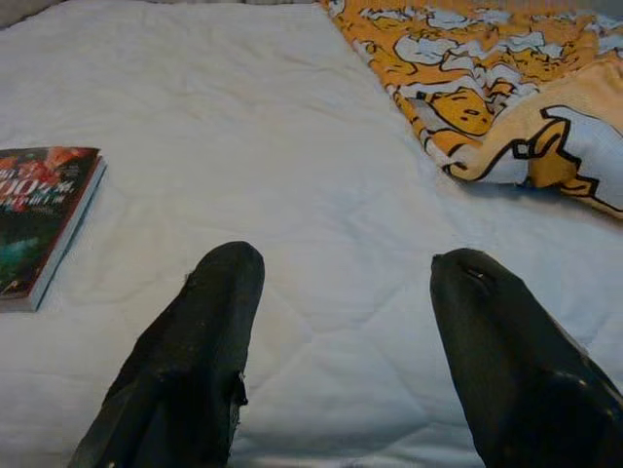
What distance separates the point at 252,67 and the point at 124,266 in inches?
20.05

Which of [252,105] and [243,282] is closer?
[243,282]

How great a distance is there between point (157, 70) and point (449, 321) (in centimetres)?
72.3

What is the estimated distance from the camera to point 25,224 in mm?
347

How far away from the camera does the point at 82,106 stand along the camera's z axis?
1.803 ft

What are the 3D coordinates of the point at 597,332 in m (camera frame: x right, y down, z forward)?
(0.242, 0.085, 0.336)

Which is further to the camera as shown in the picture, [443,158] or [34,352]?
[443,158]

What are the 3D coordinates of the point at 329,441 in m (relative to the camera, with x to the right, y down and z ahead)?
(0.011, 0.161, 0.305)

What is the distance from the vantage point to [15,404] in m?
0.272

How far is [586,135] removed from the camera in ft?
1.305

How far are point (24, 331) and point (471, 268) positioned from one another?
1.073ft

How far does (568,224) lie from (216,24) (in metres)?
0.847

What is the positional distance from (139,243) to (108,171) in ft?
0.436

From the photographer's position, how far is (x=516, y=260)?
37.3 cm

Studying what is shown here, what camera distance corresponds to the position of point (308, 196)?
425 mm

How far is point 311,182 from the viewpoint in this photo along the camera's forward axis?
0.444m

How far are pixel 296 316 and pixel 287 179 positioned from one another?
0.599 ft

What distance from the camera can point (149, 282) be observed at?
32.4 centimetres

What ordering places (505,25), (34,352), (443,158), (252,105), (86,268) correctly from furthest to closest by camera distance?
(505,25), (252,105), (443,158), (86,268), (34,352)

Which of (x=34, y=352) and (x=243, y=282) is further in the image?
(x=34, y=352)

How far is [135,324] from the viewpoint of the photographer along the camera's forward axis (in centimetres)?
30.0

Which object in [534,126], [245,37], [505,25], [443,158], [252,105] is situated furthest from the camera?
[505,25]

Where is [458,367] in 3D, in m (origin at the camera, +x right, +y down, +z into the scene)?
(0.031, 0.028, 0.084)
